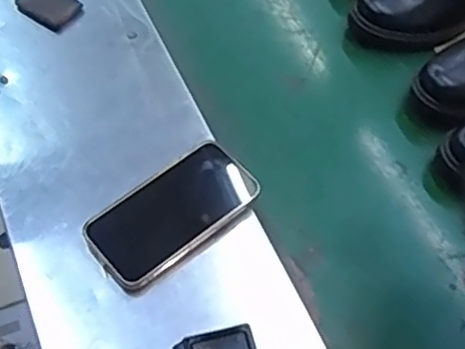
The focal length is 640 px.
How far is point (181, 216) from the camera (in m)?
0.582
